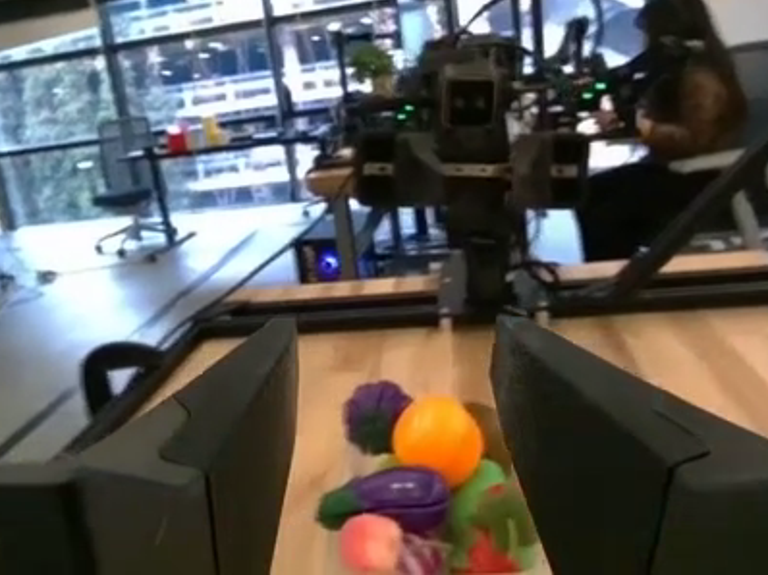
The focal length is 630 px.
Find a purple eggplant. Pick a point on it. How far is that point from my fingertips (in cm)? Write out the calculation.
Where the fingertips would meet: pixel (390, 344), depth ~ 11.0 cm
Purple eggplant: pixel (400, 494), depth ~ 34.2 cm
Ahead = object depth - fingertip depth = 34.2 - 11.0 = 23.2 cm
Right of the fingertips ~ 2.7 cm
Down from the fingertips ~ 12.4 cm
Total distance = sqrt(ahead**2 + right**2 + down**2) = sqrt(23.2**2 + 2.7**2 + 12.4**2) = 26.4 cm
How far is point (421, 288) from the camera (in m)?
0.861
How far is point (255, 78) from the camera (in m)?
4.508
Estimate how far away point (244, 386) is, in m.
0.077
